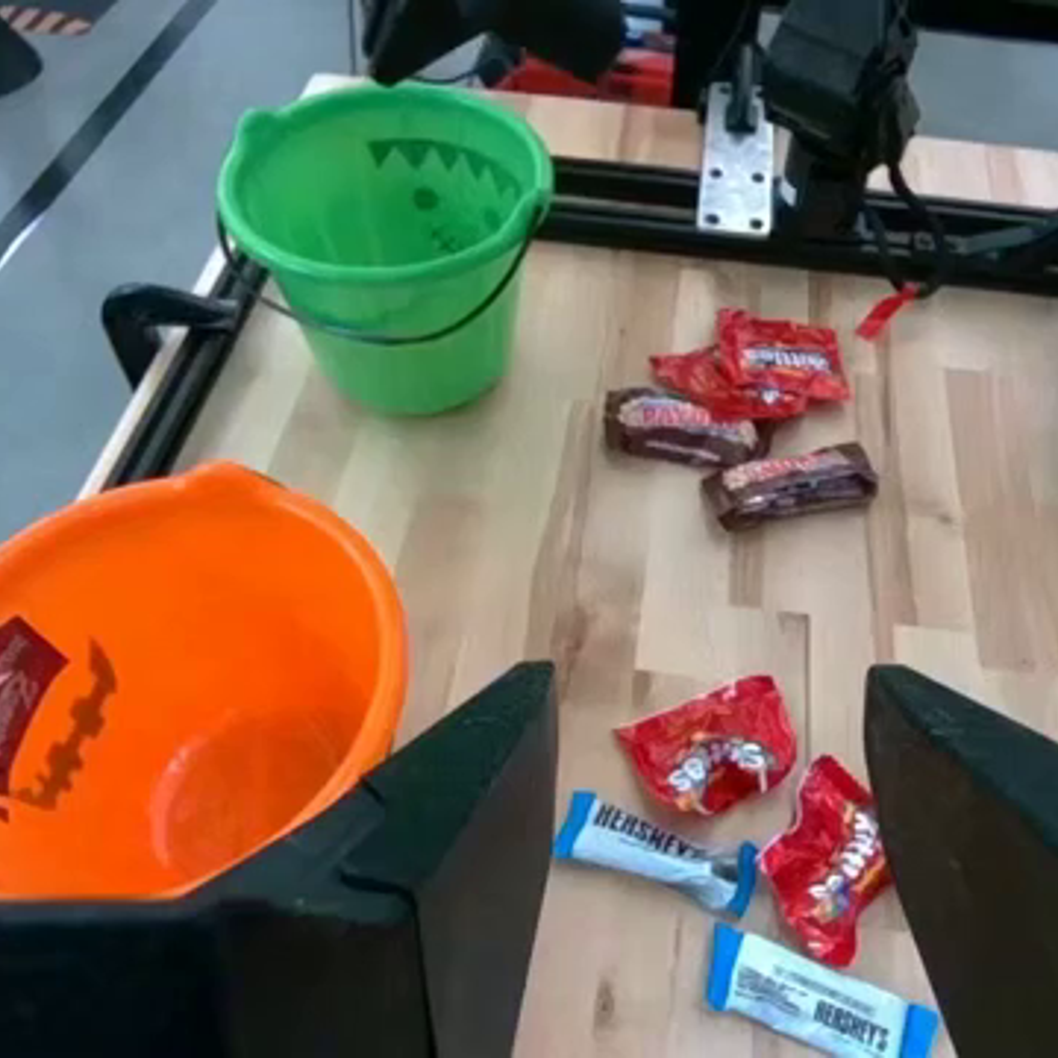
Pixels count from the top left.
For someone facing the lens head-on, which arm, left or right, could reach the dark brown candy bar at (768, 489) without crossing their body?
left
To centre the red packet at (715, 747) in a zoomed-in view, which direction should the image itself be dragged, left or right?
left
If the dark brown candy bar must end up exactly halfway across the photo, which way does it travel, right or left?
left
